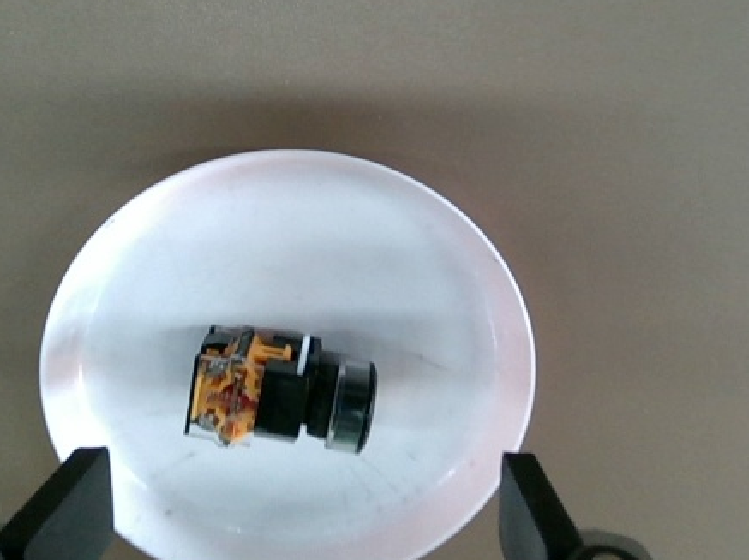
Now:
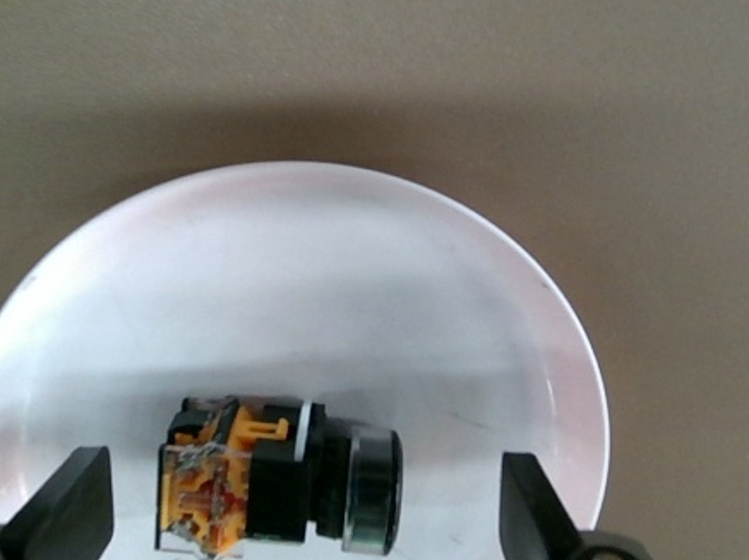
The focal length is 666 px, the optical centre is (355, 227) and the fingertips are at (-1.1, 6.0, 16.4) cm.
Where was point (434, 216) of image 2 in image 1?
[417, 201]
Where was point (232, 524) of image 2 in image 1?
[244, 420]
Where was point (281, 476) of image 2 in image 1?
[285, 386]
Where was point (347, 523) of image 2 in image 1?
[331, 427]
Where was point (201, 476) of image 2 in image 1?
[225, 381]
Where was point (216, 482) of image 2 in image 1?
[236, 386]
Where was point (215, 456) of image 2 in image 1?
[237, 366]
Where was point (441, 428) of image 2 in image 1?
[408, 365]
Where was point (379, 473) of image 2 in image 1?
[358, 392]
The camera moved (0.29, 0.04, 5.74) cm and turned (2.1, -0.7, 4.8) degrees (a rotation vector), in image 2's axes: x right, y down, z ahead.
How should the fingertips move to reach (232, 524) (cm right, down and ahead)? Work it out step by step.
In image 1: (244, 420)
Lens distortion: small
Corrected for the turn = (244, 420) rotated by (-2.1, 0.7, -4.8) degrees = (269, 455)
Shift in y = 455 − 524 = -69 px
Pixels from centre = 455 − 227 = 228 px
Depth = (focal length × move down − pixels from centre × move ahead) ÷ shift = (666 × 0.04 − 228 × 5.74) ÷ (-69) = (26.64 − 1308.72) ÷ (-69) = -1282.08 ÷ (-69) = 18.6 cm
Right of the camera = (x − centre x) × depth ÷ focal length = (232 − 355) × 18.6 ÷ 666 = -3.4 cm
Down from the camera = (y − centre y) × depth ÷ focal length = (524 − 227) × 18.6 ÷ 666 = 8.3 cm
From the fingertips = (right, down, depth) − fingertips = (-3.4, 8.3, 18.6) − (-1.1, 6.0, 16.4) = (-2.3, 2.3, 2.2) cm
Between the fingers? no
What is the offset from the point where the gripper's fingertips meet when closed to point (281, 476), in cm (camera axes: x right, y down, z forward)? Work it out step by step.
In image 1: (285, 386)
Lens distortion: small
Corrected for the turn = (285, 386) rotated by (-2.1, 0.7, -4.8) degrees = (307, 417)
Shift in y = 417 − 476 = -59 px
Pixels from centre = 417 − 227 = 190 px
Depth = (focal length × move down − pixels from centre × move ahead) ÷ shift = (666 × 0.04 − 190 × 5.74) ÷ (-59) = (26.64 − 1090.6) ÷ (-59) = -1063.96 ÷ (-59) = 18.0 cm
Right of the camera = (x − centre x) × depth ÷ focal length = (281 − 355) × 18.0 ÷ 666 = -2.0 cm
Down from the camera = (y − centre y) × depth ÷ focal length = (476 − 227) × 18.0 ÷ 666 = 6.7 cm
From the fingertips = (right, down, depth) − fingertips = (-2.0, 6.7, 18.0) − (-1.1, 6.0, 16.4) = (-0.9, 0.7, 1.6) cm
Between the fingers? no
